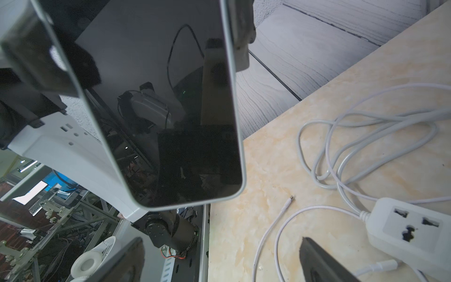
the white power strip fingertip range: 7 inches
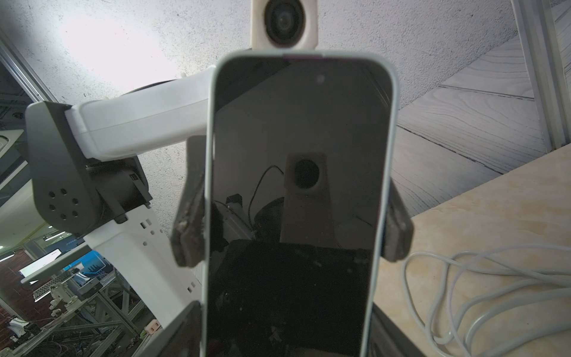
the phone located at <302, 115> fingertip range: 3 inches
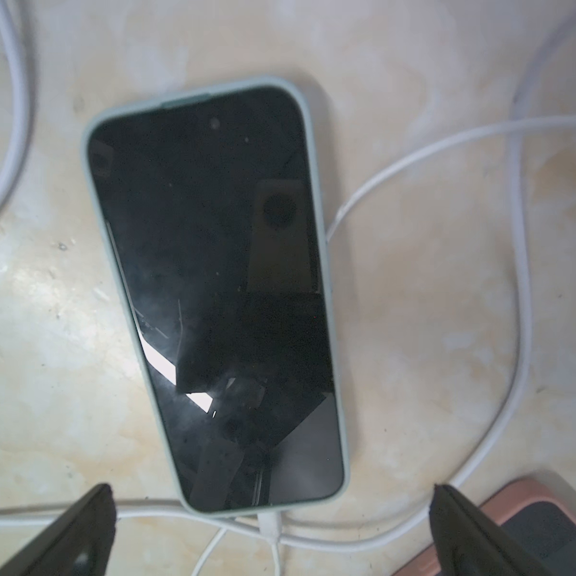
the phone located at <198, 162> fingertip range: 4 inches
